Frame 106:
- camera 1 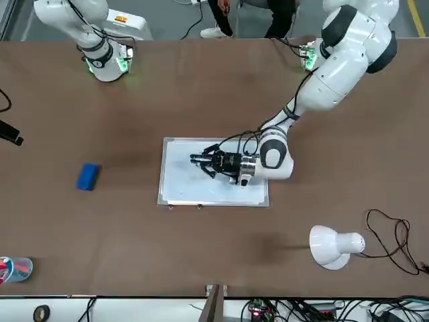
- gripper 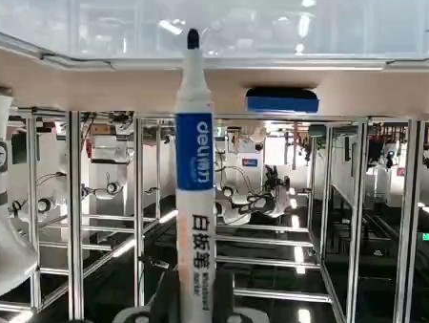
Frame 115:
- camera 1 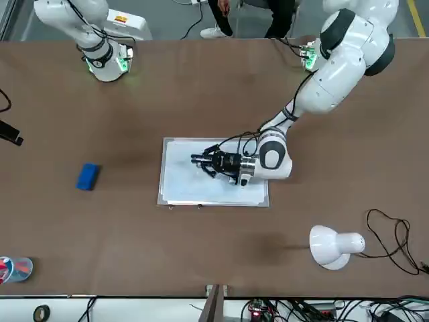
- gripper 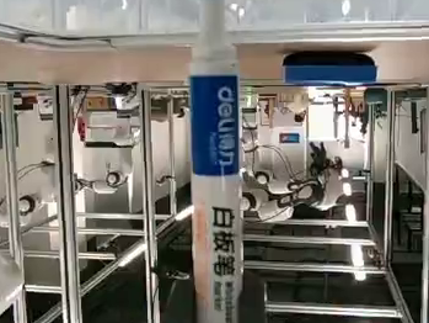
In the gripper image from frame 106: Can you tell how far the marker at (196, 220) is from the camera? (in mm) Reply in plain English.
Estimated at 132 millimeters.
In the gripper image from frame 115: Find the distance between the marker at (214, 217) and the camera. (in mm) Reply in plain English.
132 millimeters from the camera.
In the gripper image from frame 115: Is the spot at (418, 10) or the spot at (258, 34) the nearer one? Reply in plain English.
The spot at (418, 10) is nearer the lens.
